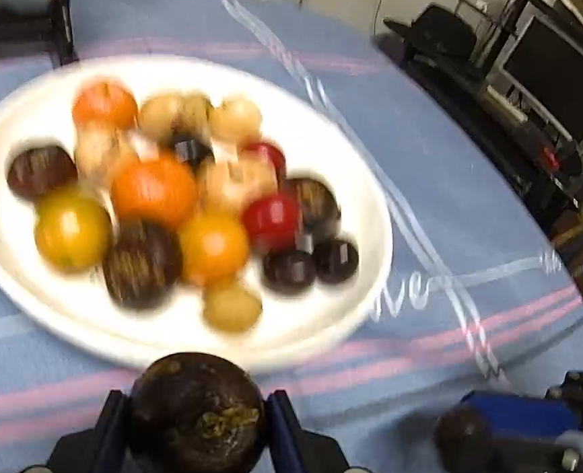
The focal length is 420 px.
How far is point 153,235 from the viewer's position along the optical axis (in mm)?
173

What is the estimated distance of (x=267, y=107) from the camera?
0.32 metres

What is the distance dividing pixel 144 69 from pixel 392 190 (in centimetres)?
21.7

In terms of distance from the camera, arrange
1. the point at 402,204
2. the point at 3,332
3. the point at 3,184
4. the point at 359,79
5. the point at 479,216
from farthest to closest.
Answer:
1. the point at 359,79
2. the point at 479,216
3. the point at 402,204
4. the point at 3,184
5. the point at 3,332

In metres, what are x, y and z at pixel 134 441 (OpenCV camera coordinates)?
(-0.042, 0.057, 0.098)

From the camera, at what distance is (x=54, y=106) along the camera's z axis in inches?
9.40

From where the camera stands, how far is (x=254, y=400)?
10.9 centimetres

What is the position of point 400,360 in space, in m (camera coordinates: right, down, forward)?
(0.066, 0.069, 0.227)

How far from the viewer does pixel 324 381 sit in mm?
205

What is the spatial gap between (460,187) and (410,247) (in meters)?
0.13

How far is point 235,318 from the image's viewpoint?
0.18 m

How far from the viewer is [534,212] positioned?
0.95 meters

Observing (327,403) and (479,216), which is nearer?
(327,403)

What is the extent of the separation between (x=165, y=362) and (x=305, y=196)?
0.519ft

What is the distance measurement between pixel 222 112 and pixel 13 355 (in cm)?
20.5

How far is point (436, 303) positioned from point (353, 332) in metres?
0.08

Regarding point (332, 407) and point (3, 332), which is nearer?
point (3, 332)

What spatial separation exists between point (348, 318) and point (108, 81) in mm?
211

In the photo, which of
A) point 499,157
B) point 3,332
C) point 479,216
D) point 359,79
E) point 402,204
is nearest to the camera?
point 3,332

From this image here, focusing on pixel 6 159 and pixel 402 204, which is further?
pixel 402 204

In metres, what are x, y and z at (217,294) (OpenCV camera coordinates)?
(-0.034, 0.026, 0.185)

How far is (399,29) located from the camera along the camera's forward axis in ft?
3.65

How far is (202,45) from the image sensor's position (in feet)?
1.26
